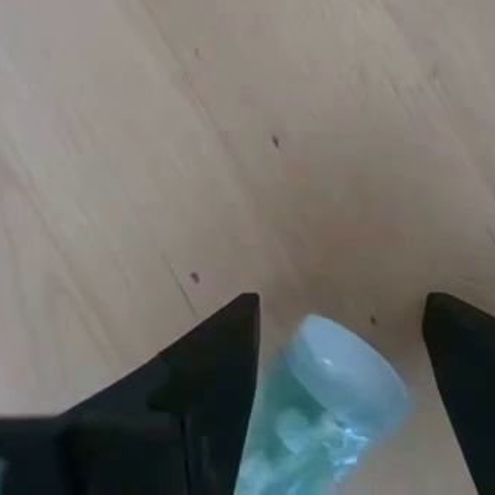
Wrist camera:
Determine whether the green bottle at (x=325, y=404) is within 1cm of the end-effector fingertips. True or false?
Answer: false
